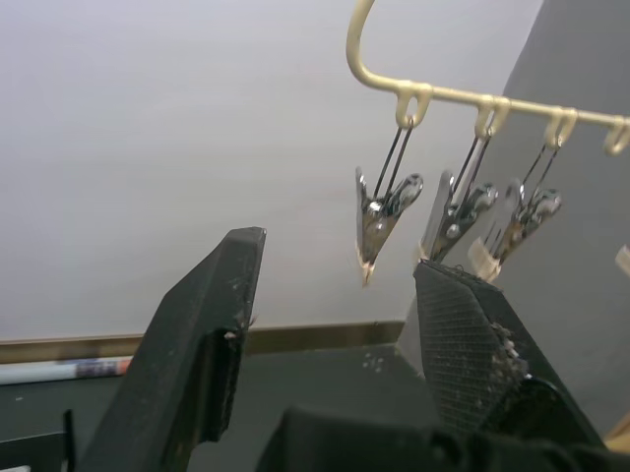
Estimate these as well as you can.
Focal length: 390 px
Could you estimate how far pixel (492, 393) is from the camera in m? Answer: 0.065
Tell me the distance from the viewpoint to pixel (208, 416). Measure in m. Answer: 0.067
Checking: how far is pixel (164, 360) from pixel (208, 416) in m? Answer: 0.016
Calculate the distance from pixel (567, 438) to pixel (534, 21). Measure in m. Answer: 1.070
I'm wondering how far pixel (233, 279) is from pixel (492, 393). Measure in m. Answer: 0.050
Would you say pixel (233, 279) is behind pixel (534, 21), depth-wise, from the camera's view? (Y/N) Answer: N
